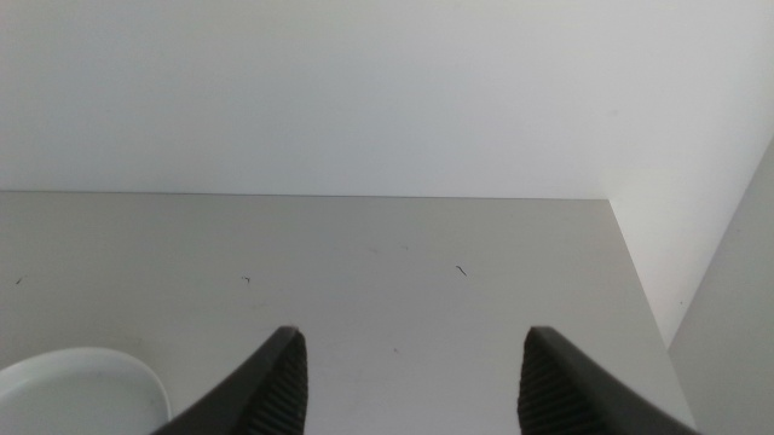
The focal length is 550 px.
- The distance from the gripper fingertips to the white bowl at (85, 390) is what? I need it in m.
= 0.432
